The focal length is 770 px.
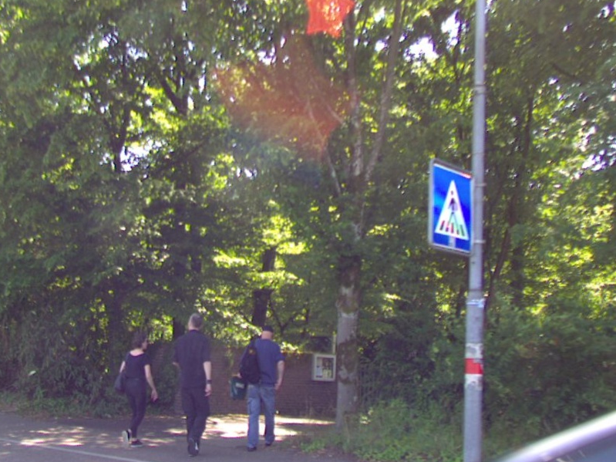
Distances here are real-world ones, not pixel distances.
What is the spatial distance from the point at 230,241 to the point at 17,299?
177 inches

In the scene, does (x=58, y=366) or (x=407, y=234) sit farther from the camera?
(x=58, y=366)

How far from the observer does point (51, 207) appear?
14453mm

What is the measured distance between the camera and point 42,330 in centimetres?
1519

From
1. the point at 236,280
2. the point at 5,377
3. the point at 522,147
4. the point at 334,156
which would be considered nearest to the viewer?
the point at 334,156

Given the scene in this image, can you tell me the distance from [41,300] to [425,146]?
8.26 metres

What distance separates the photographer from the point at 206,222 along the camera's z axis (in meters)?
15.2

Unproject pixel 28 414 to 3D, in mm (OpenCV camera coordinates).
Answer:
(-5262, 3361, 13763)

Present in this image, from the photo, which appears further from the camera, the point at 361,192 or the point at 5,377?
the point at 5,377

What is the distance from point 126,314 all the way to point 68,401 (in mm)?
2271

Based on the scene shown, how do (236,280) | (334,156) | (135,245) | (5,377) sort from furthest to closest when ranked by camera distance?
1. (236,280)
2. (5,377)
3. (135,245)
4. (334,156)

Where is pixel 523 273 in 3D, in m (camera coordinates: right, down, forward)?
(6.59, 1.36, 25.51)

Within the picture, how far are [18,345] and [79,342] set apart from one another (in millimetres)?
2291

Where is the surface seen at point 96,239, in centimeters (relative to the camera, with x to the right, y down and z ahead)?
(-402, 12, 1434)

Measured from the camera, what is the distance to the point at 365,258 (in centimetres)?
1144

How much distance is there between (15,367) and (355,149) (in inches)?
395

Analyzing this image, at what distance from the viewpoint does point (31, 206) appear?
547 inches

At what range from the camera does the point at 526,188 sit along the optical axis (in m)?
25.0

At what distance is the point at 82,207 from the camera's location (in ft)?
51.8

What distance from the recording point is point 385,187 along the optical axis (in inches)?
515

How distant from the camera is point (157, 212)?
16.7m

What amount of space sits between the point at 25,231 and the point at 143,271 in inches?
126

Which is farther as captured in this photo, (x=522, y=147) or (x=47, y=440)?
(x=522, y=147)
